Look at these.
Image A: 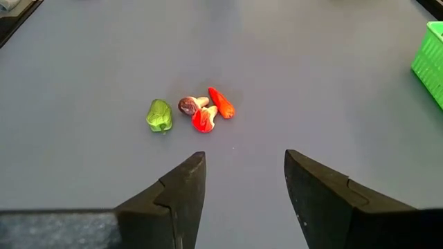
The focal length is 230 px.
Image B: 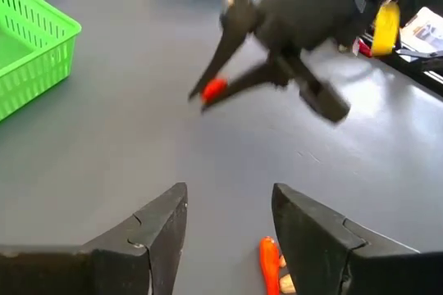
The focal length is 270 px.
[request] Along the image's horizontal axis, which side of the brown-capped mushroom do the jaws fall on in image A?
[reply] Right
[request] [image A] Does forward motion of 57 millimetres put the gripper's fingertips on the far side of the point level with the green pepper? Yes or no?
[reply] No
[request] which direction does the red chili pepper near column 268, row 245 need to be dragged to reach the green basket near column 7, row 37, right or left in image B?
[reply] Left
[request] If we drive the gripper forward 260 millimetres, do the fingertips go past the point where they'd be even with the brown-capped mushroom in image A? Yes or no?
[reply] Yes
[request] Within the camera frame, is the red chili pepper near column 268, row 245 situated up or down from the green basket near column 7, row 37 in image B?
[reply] Down
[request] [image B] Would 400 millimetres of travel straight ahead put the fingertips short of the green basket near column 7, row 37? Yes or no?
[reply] No
